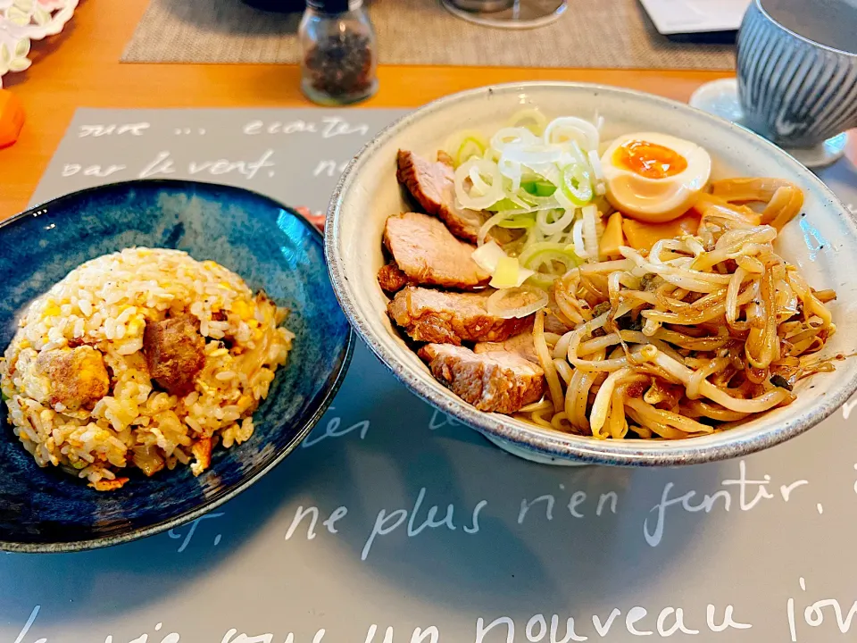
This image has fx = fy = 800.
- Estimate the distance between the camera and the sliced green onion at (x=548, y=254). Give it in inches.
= 14.1
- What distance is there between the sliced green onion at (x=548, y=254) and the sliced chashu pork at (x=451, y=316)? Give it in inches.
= 2.4
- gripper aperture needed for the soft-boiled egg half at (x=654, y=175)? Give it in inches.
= 1.6
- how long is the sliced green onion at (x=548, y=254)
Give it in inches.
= 1.0
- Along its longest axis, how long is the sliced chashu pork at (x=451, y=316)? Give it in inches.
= 2.3
